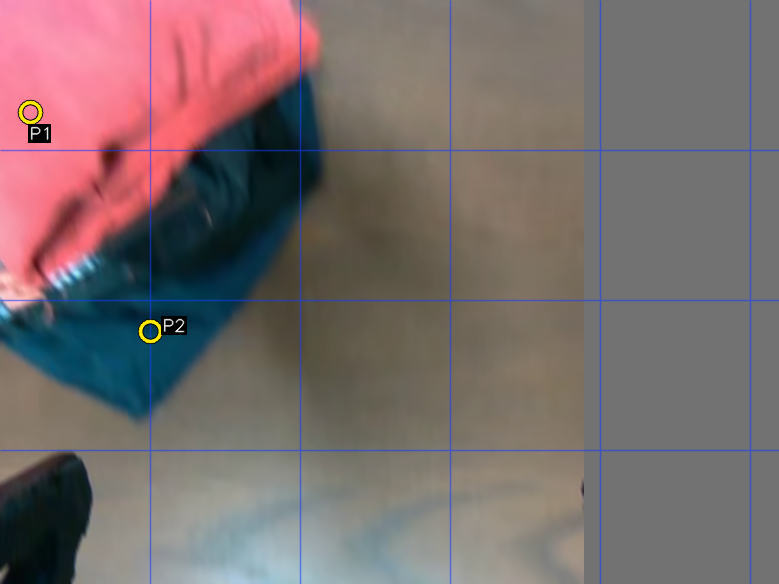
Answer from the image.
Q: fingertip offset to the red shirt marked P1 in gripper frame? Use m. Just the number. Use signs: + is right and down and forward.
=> (-0.145, -0.040, +0.186)
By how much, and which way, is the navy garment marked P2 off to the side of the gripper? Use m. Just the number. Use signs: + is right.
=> -0.115
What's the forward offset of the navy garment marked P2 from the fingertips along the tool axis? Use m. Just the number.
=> 0.206
